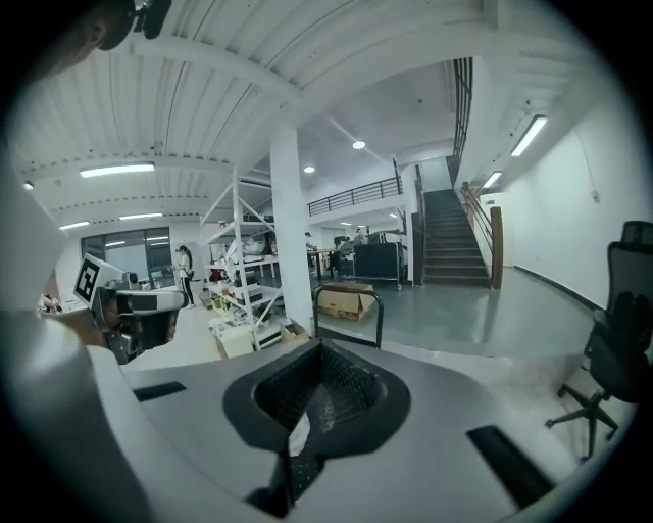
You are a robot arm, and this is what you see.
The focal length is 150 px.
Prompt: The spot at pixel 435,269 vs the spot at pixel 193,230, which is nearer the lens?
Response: the spot at pixel 435,269

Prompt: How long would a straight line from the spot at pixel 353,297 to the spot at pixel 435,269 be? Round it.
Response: ~2.2 metres

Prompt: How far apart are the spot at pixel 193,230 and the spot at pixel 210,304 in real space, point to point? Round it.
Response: ~3.4 metres

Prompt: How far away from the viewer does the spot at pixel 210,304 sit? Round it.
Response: ~3.2 metres

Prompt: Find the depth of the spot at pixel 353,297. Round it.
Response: ~1.6 metres

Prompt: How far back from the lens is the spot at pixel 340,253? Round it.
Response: ~3.9 metres

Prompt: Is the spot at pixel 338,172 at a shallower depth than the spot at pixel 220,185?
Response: no

